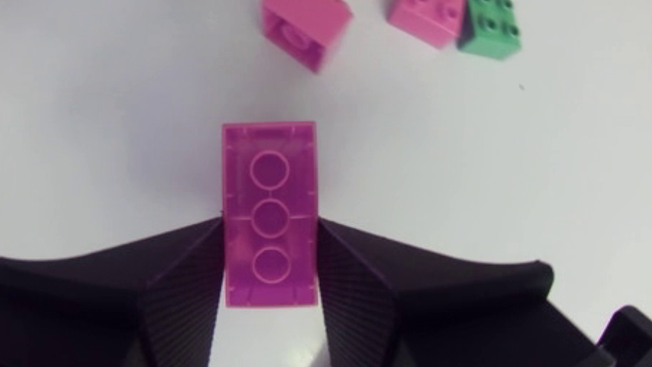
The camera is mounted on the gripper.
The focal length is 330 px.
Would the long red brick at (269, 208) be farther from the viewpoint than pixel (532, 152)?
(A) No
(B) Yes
A

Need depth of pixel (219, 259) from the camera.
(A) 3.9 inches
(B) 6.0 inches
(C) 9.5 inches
A

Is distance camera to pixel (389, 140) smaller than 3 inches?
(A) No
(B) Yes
A

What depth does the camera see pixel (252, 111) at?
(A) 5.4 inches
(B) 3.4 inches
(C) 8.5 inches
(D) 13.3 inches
A

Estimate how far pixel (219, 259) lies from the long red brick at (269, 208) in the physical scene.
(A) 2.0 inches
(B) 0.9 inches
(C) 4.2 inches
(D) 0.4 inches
B

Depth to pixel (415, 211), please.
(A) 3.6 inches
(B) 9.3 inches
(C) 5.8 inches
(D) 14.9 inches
C

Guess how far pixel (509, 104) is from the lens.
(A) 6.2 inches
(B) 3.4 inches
A

